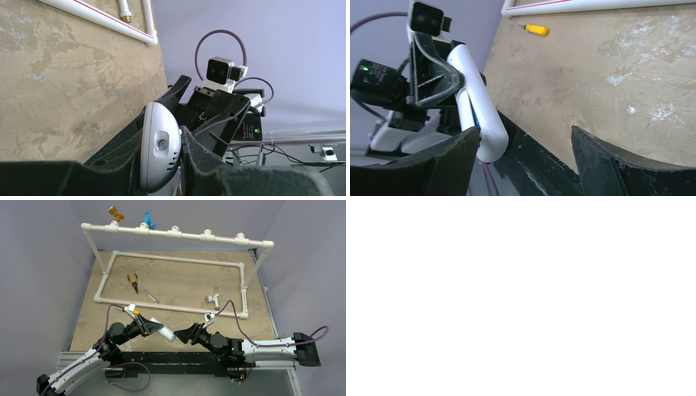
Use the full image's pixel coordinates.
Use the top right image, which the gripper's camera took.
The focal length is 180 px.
- Please find the distance between the remote at x=477, y=94 and the gripper's fingertips. Use a full sentence.
- From the fingertips, the distance to the remote at x=477, y=94 comes to 6.2 cm.
- How far across, left or right, is the thin blue strip at x=474, y=115 from the jaws? Use a full sentence.
- The side offset from the fingertips to the thin blue strip at x=474, y=115 works out to 4.7 cm left.
- What's the depth to the thin blue strip at x=474, y=115? Use a full sentence.
- The thin blue strip at x=474, y=115 appears at a camera distance of 16.8 cm.
